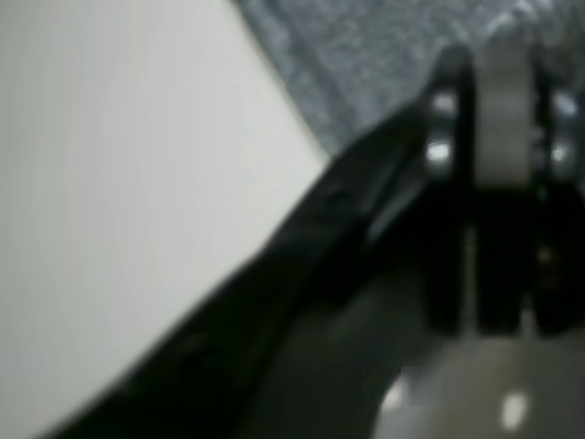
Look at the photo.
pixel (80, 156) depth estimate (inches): 14.2
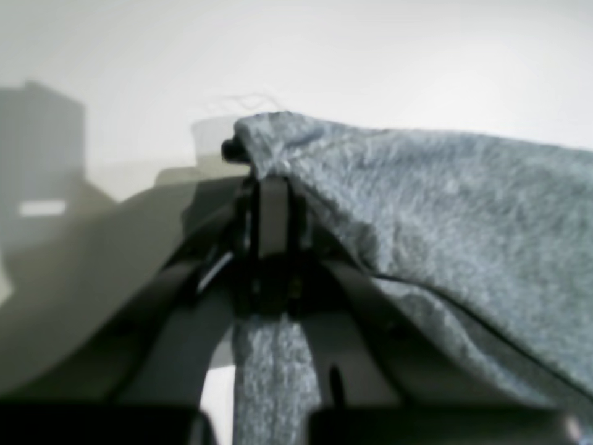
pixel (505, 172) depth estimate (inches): 7.6
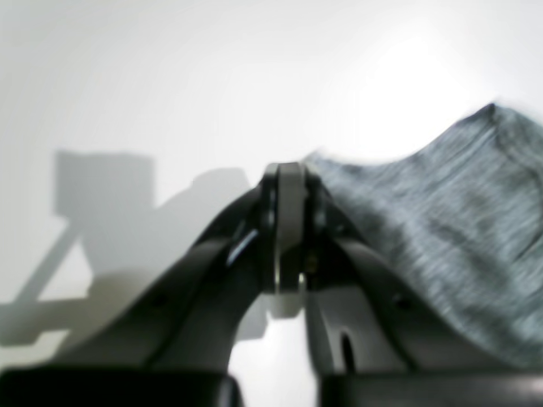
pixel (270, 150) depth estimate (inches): 7.1
